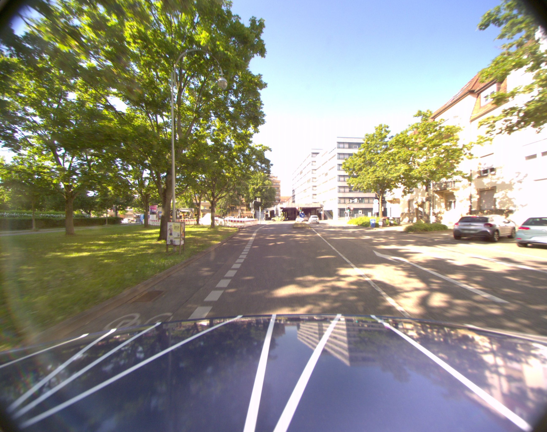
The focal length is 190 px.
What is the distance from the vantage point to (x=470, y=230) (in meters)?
10.8

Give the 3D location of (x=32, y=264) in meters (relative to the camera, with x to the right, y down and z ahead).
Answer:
(-8.43, 1.60, 6.69)

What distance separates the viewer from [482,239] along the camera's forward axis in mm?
10458

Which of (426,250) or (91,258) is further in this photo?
(426,250)

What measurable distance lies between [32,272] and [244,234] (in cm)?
1252

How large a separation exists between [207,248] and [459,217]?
88.2 feet

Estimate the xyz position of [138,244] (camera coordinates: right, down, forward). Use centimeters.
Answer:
(-765, 149, 1077)

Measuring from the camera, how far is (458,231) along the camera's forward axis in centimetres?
1122

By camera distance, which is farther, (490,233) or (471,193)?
(471,193)

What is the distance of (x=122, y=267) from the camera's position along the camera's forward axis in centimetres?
604

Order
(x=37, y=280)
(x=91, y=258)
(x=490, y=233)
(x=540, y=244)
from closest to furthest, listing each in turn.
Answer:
(x=37, y=280)
(x=91, y=258)
(x=540, y=244)
(x=490, y=233)

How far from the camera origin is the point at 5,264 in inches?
262

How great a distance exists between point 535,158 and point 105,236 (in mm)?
35455

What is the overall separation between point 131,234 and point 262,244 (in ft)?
43.4

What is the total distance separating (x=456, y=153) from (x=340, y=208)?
51.4 metres

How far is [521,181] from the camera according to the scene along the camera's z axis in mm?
15664

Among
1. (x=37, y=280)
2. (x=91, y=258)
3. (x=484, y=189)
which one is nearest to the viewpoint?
(x=37, y=280)

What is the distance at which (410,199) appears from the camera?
3105 centimetres

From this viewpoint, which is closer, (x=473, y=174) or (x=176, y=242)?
(x=176, y=242)

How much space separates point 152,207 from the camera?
35764 millimetres

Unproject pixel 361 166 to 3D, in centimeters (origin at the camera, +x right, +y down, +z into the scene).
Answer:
(1145, -673, 2525)

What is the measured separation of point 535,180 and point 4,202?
9138 cm

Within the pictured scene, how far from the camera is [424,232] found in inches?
621
